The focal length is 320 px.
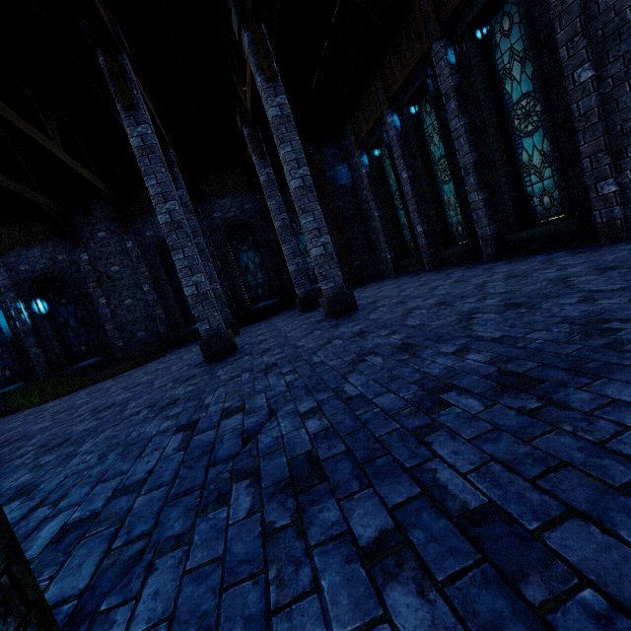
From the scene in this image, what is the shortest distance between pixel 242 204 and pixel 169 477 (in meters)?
13.9

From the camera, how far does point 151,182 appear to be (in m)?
6.69

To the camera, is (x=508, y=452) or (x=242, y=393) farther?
(x=242, y=393)

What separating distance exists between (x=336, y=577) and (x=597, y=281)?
435 centimetres

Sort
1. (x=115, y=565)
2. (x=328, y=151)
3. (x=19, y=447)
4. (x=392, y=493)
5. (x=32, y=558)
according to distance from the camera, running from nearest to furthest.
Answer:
1. (x=392, y=493)
2. (x=115, y=565)
3. (x=32, y=558)
4. (x=19, y=447)
5. (x=328, y=151)

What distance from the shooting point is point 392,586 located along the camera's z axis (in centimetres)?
107

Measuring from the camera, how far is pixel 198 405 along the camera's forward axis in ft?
13.0

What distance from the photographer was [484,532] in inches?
45.1

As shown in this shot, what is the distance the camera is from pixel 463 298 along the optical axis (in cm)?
516

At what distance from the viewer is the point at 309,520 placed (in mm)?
1480

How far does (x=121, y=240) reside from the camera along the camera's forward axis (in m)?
13.5

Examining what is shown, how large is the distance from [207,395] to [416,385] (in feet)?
9.59

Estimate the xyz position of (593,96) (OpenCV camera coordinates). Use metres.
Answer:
(4.70, -3.72, 5.34)

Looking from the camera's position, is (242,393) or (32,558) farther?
(242,393)

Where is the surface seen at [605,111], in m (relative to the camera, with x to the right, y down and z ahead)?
(4.88, -3.42, 5.30)

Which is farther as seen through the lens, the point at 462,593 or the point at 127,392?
the point at 127,392

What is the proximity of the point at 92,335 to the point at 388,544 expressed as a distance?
53.1 ft

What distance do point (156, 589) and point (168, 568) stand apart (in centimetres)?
10

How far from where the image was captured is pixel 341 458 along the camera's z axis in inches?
73.8

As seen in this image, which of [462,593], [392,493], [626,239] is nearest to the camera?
[462,593]

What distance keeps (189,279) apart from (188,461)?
5129 mm

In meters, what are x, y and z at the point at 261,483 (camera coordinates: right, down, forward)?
(-0.32, 1.01, 1.89)

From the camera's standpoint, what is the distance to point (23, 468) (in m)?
3.71
